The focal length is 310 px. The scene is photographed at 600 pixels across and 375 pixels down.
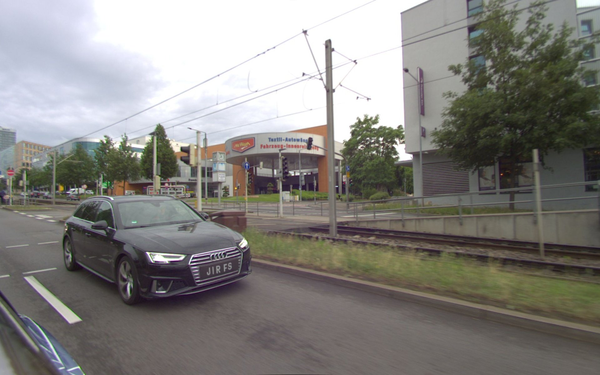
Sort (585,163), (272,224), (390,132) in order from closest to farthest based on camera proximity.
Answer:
(272,224) → (585,163) → (390,132)

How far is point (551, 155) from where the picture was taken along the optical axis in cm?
2731

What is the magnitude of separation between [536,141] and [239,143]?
213 ft

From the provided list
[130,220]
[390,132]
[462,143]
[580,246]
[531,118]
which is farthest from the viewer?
[390,132]

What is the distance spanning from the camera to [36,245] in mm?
9053

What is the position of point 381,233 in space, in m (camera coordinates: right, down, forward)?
(3.18, 1.70, 11.54)

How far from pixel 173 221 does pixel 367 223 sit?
11.0 metres

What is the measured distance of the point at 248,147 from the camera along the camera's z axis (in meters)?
75.7

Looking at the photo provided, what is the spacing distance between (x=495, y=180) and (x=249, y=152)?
55.4 metres

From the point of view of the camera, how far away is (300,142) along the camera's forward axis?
75.6 metres

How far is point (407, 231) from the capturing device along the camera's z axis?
12.5 m

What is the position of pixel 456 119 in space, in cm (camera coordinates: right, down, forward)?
(1298, -521, 2512)

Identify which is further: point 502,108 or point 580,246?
point 502,108

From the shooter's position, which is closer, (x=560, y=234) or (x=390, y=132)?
(x=560, y=234)

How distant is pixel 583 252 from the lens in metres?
8.82

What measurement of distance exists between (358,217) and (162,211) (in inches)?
516

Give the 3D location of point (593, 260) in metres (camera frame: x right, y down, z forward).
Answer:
(7.14, 1.73, 7.47)

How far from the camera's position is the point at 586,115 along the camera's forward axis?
825 inches

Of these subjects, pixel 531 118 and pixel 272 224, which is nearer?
pixel 272 224

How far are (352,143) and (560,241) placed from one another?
39942mm

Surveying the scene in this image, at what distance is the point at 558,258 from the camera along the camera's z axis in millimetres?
7725

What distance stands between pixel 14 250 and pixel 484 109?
24.7 meters

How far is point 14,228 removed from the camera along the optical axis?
13280mm
